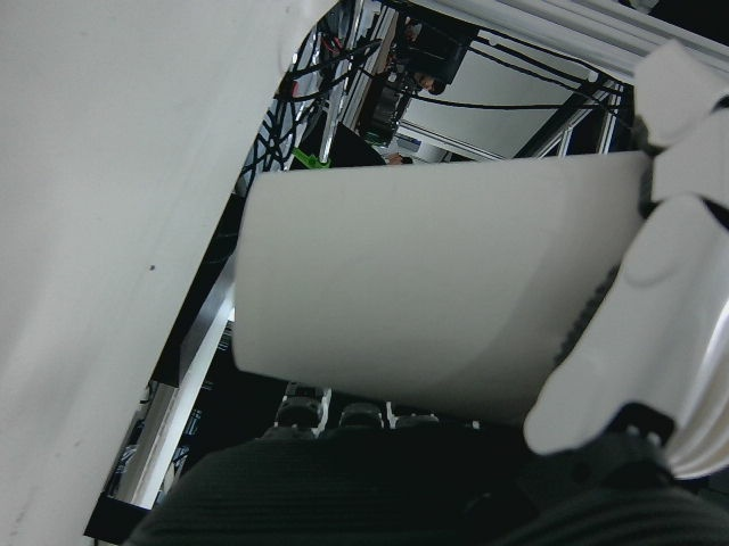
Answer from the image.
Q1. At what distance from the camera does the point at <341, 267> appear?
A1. 119 millimeters or so.

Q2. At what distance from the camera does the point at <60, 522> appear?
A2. 331 millimeters or so.

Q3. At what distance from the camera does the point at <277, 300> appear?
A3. 123 millimeters or so.

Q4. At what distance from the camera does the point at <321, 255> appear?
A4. 120 millimeters or so.

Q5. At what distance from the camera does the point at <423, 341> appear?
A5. 116 millimeters or so.

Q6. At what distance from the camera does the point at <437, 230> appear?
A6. 115 millimeters or so.

